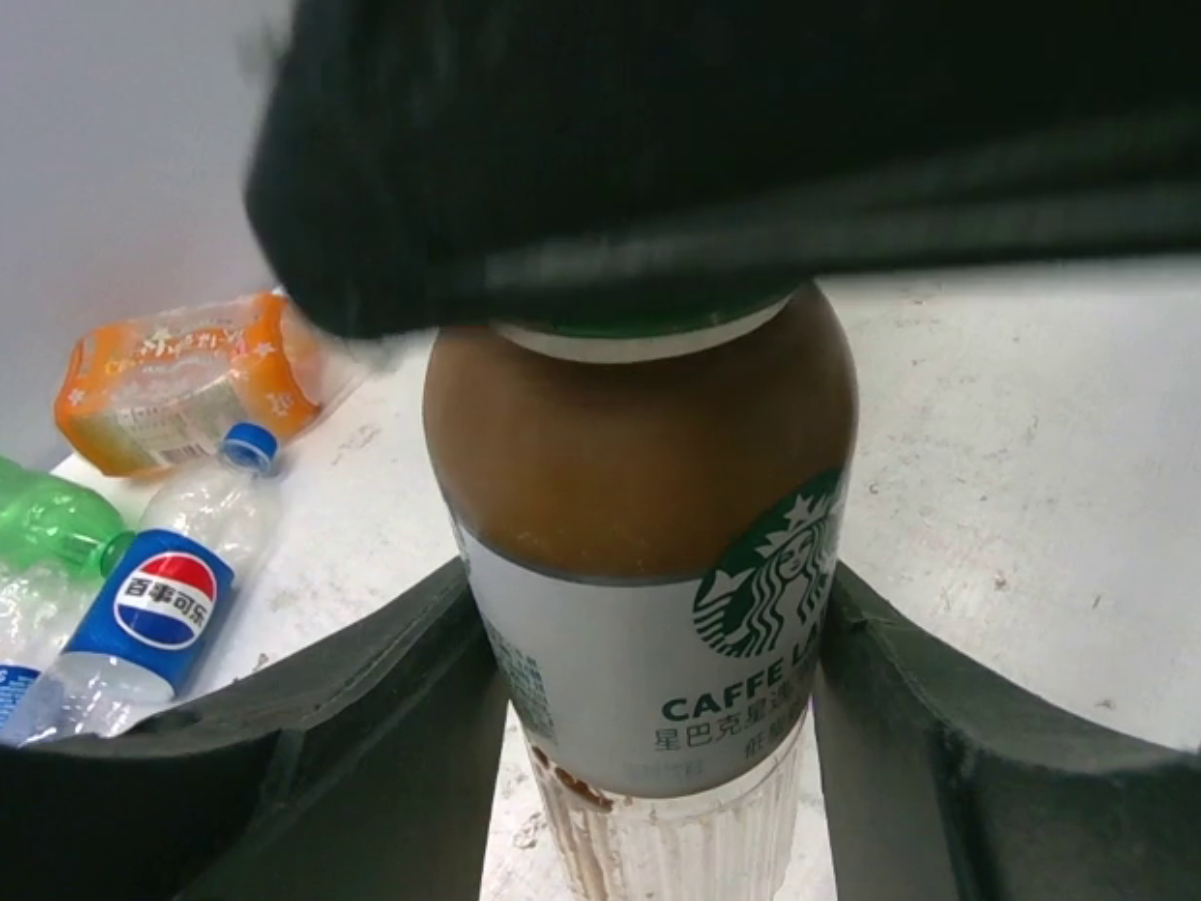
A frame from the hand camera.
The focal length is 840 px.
Prompt: Is the blue label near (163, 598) too wide for gripper fingers that max out at 3 cm? Format: JSON
Response: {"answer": true}

Prompt: I need the image direction: is the green bottle near (4, 511) up or down from the Pepsi bottle near (118, 675) in this shot? Format: JSON
Response: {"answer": "up"}

Prompt: how far and which way, in camera directions (left/right, up/down, forward/back), is the blue label near (163, 598) from the green bottle near (4, 511)? In cm, please. Count right and up and forward as positive. Format: JSON
Response: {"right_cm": 13.3, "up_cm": -4.3, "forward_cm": -5.9}

